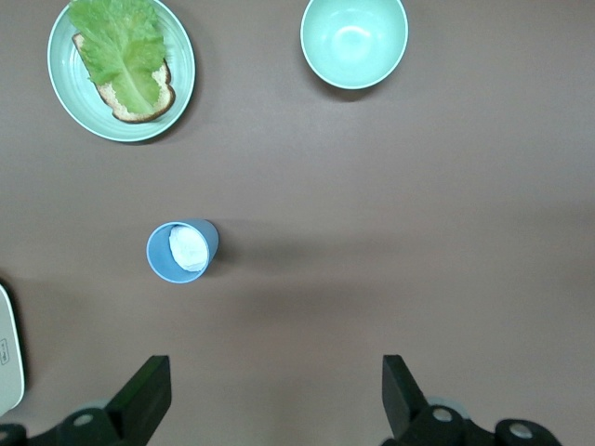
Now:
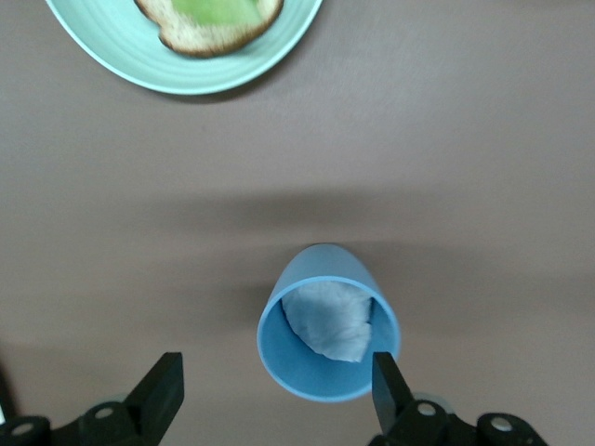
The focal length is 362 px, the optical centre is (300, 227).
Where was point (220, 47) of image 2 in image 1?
[142, 119]
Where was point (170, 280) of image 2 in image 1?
[117, 241]
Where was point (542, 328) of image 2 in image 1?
[326, 271]
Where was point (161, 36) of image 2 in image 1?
[113, 113]
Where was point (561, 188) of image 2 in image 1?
[325, 191]
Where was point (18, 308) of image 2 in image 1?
[27, 258]
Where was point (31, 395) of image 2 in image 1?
[30, 314]
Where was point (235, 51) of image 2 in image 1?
[151, 120]
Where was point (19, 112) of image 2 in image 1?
[37, 147]
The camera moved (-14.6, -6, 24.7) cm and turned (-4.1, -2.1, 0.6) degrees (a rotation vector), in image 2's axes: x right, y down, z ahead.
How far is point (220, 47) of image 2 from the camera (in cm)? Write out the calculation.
Same point in image 1: (142, 119)
Lens distortion: small
With the camera's turn undone = (142, 119) rotated by (4.1, 2.1, -0.6) degrees = (153, 94)
Shift in x = 153 − 220 = -67 px
Pixels from centre = 153 − 300 = -147 px
Depth = (focal length × move right − pixels from centre × move ahead) ÷ shift = (362 × (-14.6) − (-147) × 24.7) ÷ (-67) = (-5285.2 − (-3630.9)) ÷ (-67) = -1654.3 ÷ (-67) = 24.7 cm
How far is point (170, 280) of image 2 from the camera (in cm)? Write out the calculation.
Same point in image 1: (117, 241)
Lens distortion: small
With the camera's turn undone = (117, 241) rotated by (4.1, 2.1, -0.6) degrees = (133, 217)
Shift in y = 217 − 280 = -63 px
Pixels from centre = 217 − 227 = -10 px
Depth = (focal length × move down − pixels from centre × move ahead) ÷ shift = (362 × (-6) − (-10) × 24.7) ÷ (-63) = (-2172 − (-247)) ÷ (-63) = -1925 ÷ (-63) = 30.6 cm
